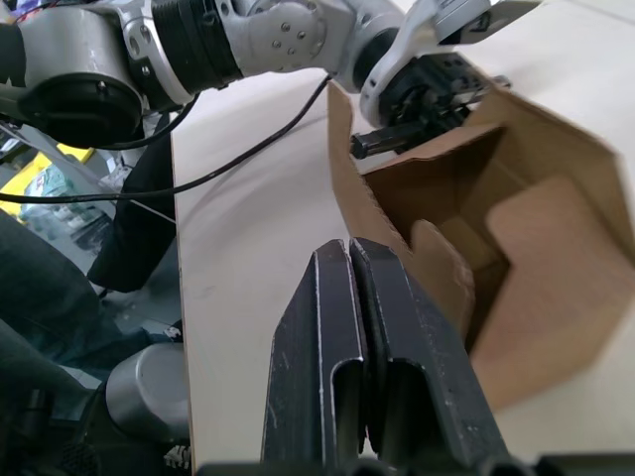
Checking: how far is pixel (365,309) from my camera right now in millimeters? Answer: 69mm
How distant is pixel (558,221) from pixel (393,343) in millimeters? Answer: 89mm
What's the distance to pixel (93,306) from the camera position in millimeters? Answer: 840mm
